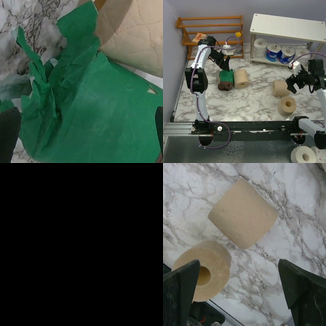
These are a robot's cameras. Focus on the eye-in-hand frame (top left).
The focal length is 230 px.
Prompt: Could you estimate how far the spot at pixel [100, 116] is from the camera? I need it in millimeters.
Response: 182 mm

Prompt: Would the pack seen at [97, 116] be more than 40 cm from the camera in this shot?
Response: no

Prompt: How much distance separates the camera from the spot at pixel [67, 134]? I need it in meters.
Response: 0.178 m

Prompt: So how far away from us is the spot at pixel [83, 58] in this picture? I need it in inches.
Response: 7.6 in

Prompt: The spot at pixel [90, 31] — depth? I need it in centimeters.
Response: 20.3 cm

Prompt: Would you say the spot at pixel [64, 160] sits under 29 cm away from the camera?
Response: yes

